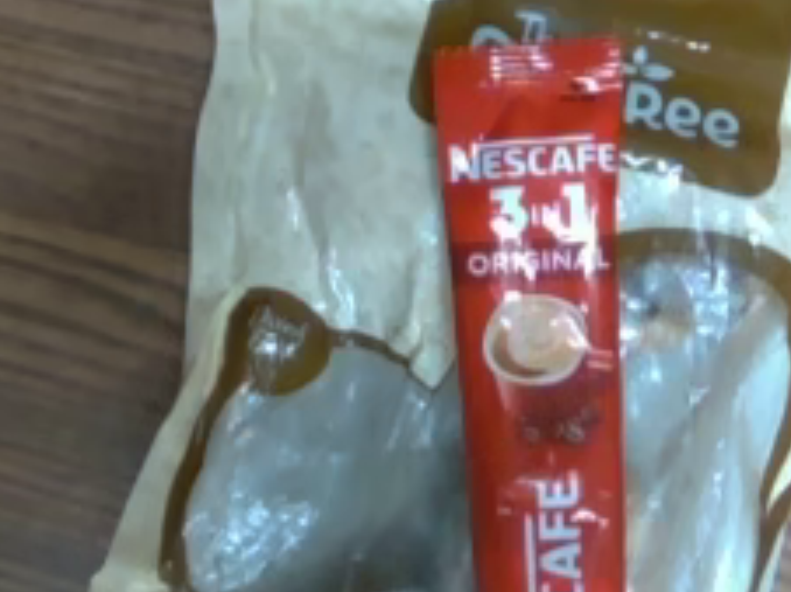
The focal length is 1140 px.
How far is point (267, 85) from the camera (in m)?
0.22
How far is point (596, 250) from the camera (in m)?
0.20
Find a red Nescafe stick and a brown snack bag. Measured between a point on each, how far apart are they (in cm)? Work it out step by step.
Red Nescafe stick: pixel (544, 495), depth ≈ 20.7 cm
Brown snack bag: pixel (313, 355), depth ≈ 22.4 cm
Difference in the image plane ≈ 5.0 cm
Depth difference = 22.4 - 20.7 = 1.7 cm
Total distance = √(difference in the image plane² + depth difference²) = √(5.0² + 1.7²) = 5.3 cm
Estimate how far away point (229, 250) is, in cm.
22.9
